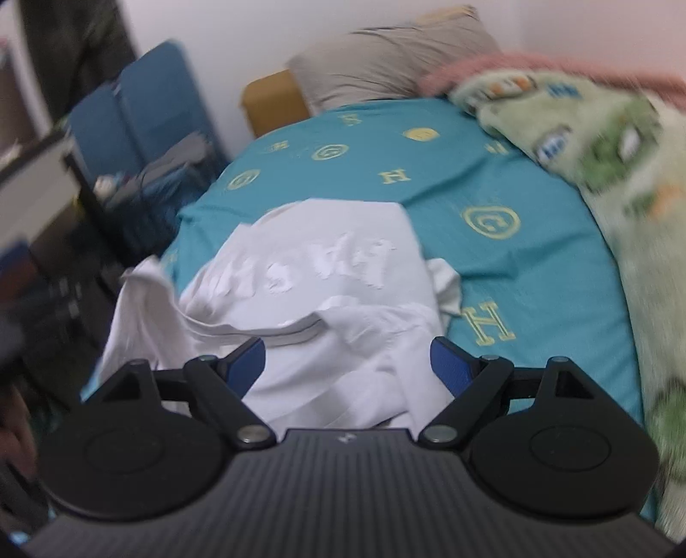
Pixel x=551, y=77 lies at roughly 18 inches from the camera.
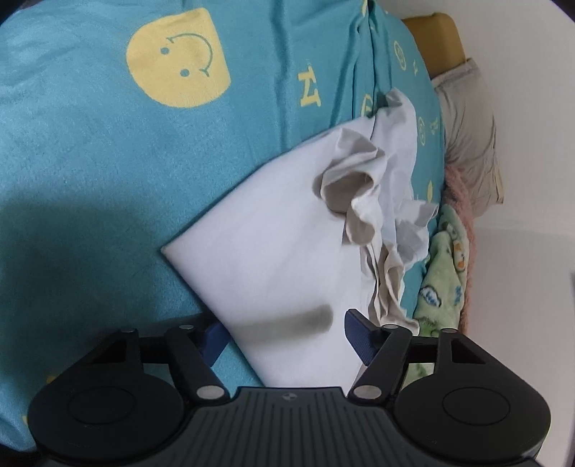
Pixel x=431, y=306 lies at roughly 25 inches from the camera.
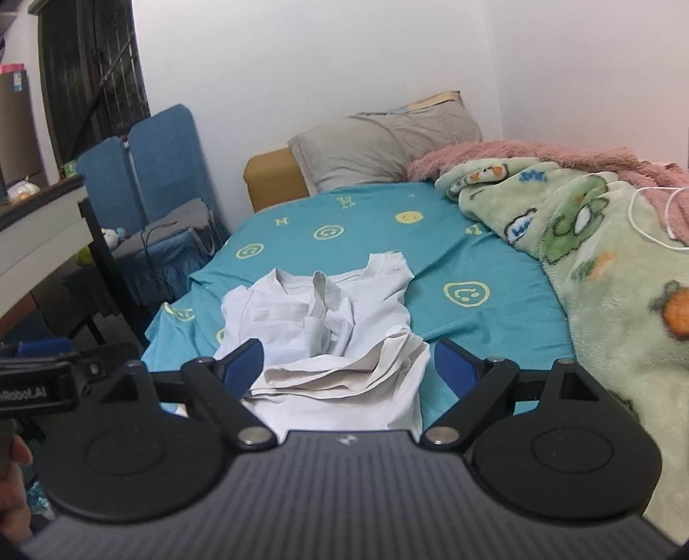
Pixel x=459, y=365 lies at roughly 4 inches from the camera.
